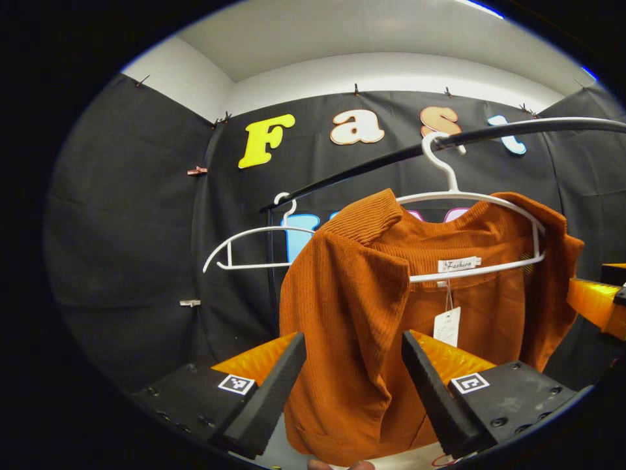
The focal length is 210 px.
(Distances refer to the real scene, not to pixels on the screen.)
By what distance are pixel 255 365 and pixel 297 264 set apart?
131 millimetres

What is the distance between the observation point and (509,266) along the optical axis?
0.170 meters

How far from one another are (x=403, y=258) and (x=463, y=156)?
78.8cm

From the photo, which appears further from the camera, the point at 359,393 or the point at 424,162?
the point at 424,162

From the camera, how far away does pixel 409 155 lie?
0.790 feet

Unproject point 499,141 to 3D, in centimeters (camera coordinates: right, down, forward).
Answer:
(84.1, -51.9, 58.3)

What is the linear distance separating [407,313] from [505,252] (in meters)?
0.159

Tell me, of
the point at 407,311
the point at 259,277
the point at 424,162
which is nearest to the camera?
the point at 407,311

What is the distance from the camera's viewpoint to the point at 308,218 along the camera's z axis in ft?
2.695

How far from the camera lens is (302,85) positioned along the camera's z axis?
109.4 cm

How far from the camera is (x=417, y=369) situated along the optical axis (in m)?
0.081

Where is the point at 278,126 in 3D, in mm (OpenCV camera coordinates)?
(-209, -637, 948)

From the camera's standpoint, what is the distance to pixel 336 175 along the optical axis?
357 millimetres

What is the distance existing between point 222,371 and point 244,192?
955 millimetres

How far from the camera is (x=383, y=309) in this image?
0.517ft

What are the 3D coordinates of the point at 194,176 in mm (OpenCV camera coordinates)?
(-672, -359, 984)

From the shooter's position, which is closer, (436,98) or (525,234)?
(525,234)

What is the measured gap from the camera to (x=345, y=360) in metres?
0.180

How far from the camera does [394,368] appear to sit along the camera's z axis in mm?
189

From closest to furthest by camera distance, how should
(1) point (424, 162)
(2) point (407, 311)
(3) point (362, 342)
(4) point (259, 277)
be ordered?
(3) point (362, 342) < (2) point (407, 311) < (1) point (424, 162) < (4) point (259, 277)

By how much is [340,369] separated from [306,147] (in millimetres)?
942

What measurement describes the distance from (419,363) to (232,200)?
3.340 feet
